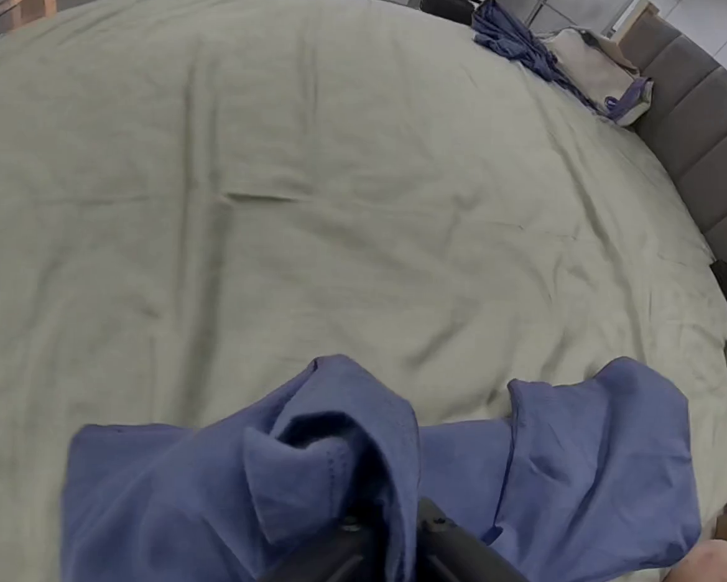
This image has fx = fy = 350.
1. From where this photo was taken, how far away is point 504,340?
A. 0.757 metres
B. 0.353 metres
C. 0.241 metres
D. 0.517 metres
C.
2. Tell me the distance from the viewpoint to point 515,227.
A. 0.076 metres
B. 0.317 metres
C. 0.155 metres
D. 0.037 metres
B.
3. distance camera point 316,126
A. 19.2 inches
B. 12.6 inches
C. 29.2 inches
B.
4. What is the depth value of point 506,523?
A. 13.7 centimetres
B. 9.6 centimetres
A.
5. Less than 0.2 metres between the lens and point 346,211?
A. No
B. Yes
A.
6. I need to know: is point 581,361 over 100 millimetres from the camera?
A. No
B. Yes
B.
